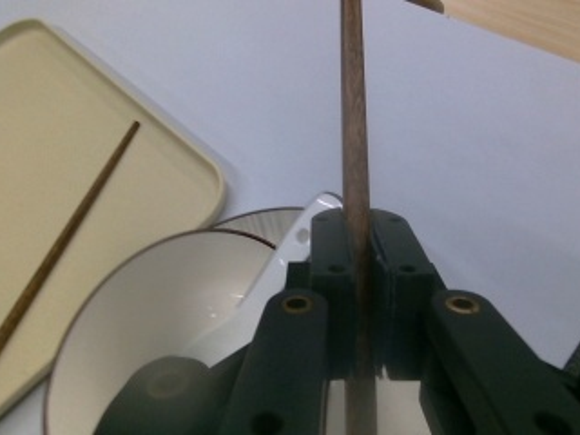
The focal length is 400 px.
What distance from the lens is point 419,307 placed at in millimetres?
76

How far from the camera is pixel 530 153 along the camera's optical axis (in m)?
0.239

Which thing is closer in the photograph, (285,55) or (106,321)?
(106,321)

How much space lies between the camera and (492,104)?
26.4 centimetres

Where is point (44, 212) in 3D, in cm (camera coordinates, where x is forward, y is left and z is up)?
(31.0, 18.4, 0.3)

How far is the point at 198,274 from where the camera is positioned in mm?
185

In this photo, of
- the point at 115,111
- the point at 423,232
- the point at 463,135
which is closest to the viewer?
the point at 423,232

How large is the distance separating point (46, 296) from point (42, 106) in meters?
0.200

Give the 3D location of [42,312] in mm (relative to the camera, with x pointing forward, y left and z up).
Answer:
(266, 159, -62)

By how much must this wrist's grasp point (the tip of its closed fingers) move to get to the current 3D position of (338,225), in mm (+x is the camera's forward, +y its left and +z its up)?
(-8, 5, 4)

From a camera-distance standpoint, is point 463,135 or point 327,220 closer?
point 327,220

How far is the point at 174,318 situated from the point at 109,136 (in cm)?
20.6

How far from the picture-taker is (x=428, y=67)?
29.4 centimetres

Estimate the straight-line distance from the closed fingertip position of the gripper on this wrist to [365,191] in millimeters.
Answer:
17

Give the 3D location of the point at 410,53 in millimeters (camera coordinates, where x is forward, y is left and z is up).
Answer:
(306, -96, 131)

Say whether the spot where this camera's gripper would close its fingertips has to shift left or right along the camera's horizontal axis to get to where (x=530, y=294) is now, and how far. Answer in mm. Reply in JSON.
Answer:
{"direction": "right", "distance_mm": 110}

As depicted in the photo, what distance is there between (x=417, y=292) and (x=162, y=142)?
0.923ft

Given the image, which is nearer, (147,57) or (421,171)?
(421,171)

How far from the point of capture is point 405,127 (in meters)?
0.271

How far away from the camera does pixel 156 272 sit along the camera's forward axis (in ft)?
0.604

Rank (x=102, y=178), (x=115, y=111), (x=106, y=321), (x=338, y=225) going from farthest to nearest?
1. (x=115, y=111)
2. (x=102, y=178)
3. (x=106, y=321)
4. (x=338, y=225)

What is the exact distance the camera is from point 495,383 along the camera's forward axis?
5.0 cm

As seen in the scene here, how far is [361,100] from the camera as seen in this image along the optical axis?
131 mm

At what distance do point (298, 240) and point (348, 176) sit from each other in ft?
0.133

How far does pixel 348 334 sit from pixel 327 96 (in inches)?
9.95

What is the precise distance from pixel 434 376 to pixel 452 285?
0.154 metres

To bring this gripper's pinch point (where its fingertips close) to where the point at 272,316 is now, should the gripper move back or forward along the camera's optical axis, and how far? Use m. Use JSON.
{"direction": "back", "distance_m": 0.042}
